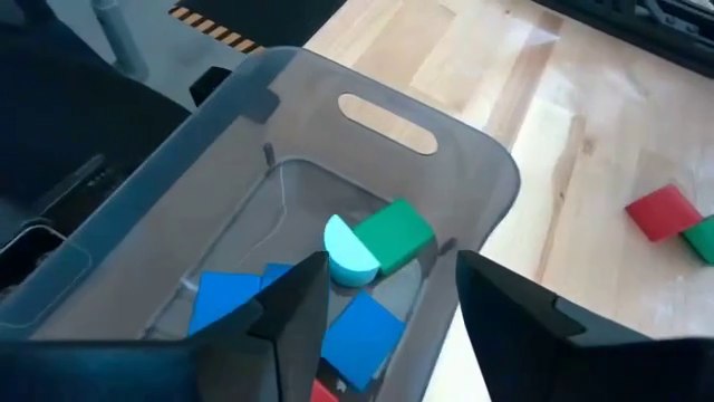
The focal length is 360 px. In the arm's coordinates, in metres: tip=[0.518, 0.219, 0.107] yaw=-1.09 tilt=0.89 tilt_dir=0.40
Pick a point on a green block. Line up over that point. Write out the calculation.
Green block: pixel (395, 232)
Spot straight below the gripper: (367, 320)
Gap right in the image ≈ 0.016 m
Gap up in the image ≈ 0.048 m
Image right, in the arm's axes = (cos(yaw), sin(yaw)) = (cos(-1.09), sin(-1.09)) = (0.462, -0.887)
Image up, in the arm's axes = (-sin(yaw), cos(yaw)) = (0.887, 0.462)
Move = gap right * image right + gap up * image up = 0.016 * (0.462, -0.887) + 0.048 * (0.887, 0.462) = (0.050, 0.008) m
Goal = tip + move = (0.518, 0.219) + (0.050, 0.008) = (0.568, 0.227) m
Distance to move = sqrt(0.050^2 + 0.008^2) = 0.051 m
Lined up before the move (within 0.02 m)? 0.051 >= 0.02, so no
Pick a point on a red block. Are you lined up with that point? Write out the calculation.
Red block: pixel (663, 212)
Spot straight below the gripper: (367, 320)
Gap right in the image ≈ 0.203 m
Gap up in the image ≈ 0.078 m
Image right, in the arm's axes = (cos(yaw), sin(yaw)) = (cos(-1.09), sin(-1.09)) = (0.462, -0.887)
Image up, in the arm's axes = (-sin(yaw), cos(yaw)) = (0.887, 0.462)
Move = gap right * image right + gap up * image up = 0.203 * (0.462, -0.887) + 0.078 * (0.887, 0.462) = (0.163, -0.144) m
Goal = tip + move = (0.518, 0.219) + (0.163, -0.144) = (0.681, 0.075) m
Distance to move = sqrt(0.163^2 + (-0.144)^2) = 0.217 m
Lined up (within 0.02 m)? 0.217 >= 0.02, so no
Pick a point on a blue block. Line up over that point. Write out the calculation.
Blue block: pixel (363, 335)
Spot straight below the gripper: (367, 320)
Gap right in the image ≈ -0.002 m
Gap up in the image ≈ -0.007 m
Image right, in the arm's axes = (cos(yaw), sin(yaw)) = (cos(-1.09), sin(-1.09)) = (0.462, -0.887)
Image up, in the arm's axes = (-sin(yaw), cos(yaw)) = (0.887, 0.462)
Move = gap right * image right + gap up * image up = -0.002 * (0.462, -0.887) + (-0.007) * (0.887, 0.462) = (-0.007, -0.001) m
Goal = tip + move = (0.518, 0.219) + (-0.007, -0.001) = (0.511, 0.218) m
Distance to move = sqrt((-0.007)^2 + (-0.001)^2) = 0.007 m
Lined up before the move (within 0.02 m)? 0.007 < 0.02, so yes
